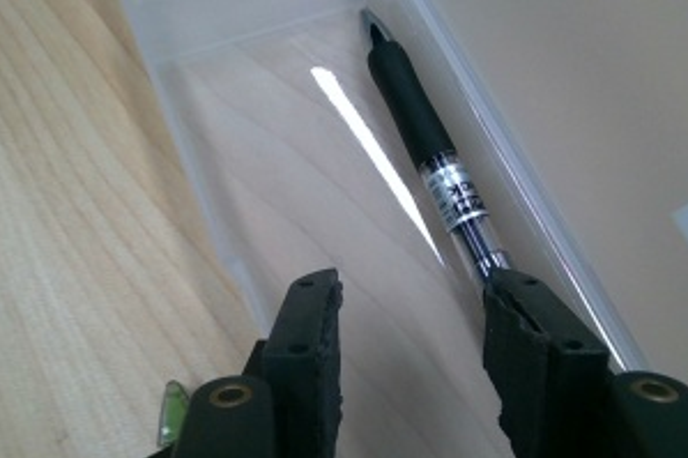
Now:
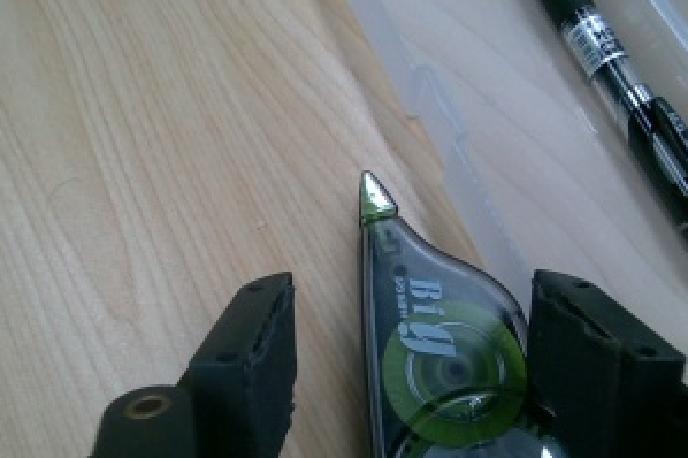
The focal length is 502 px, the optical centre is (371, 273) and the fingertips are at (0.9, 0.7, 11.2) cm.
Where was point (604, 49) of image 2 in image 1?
[459, 207]
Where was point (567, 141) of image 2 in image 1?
[420, 308]
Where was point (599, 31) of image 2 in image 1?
[454, 185]
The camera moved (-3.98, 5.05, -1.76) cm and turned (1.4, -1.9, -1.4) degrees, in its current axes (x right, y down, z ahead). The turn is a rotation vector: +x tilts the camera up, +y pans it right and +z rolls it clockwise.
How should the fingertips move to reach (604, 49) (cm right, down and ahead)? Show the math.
In image 1: (459, 207)
Lens distortion: small
With the camera's turn undone = (459, 207) rotated by (-1.4, 1.9, 1.4) degrees = (477, 221)
Shift in y = 221 − 49 = 172 px
Pixels from centre = 221 − 273 = -52 px
Depth = (focal length × move down − pixels from centre × move ahead) / shift = (502 × 5.05 − (-52) × (-1.76)) / 172 = (2535.1 − 91.52) / 172 = 2443.58 / 172 = 14.2 cm
Right of the camera = (x − centre x) × depth / focal length = (604 − 371) × 14.2 / 502 = 6.6 cm
Down from the camera = (y − centre y) × depth / focal length = (49 − 273) × 14.2 / 502 = -6.3 cm
Offset = (right, down, depth) − fingertips = (6.6, -6.3, 14.2) − (0.9, 0.7, 11.2) = (5.7, -7.0, 3.0) cm
If I closed now, would that point be between the fingertips? no
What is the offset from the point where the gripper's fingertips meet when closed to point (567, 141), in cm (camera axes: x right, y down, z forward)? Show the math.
In image 1: (420, 308)
Lens distortion: small
With the camera's turn undone = (420, 308) rotated by (-1.4, 1.9, 1.4) degrees = (436, 322)
Shift in y = 322 − 141 = 181 px
Pixels from centre = 322 − 273 = 49 px
Depth = (focal length × move down − pixels from centre × move ahead) / shift = (502 × 5.05 − 49 × (-1.76)) / 181 = (2535.1 − (-86.24)) / 181 = 2621.34 / 181 = 14.5 cm
Right of the camera = (x − centre x) × depth / focal length = (567 − 371) × 14.5 / 502 = 5.7 cm
Down from the camera = (y − centre y) × depth / focal length = (141 − 273) × 14.5 / 502 = -3.8 cm
Offset = (right, down, depth) − fingertips = (5.7, -3.8, 14.5) − (0.9, 0.7, 11.2) = (4.8, -4.5, 3.3) cm
If I closed now, would that point be between the fingertips? no
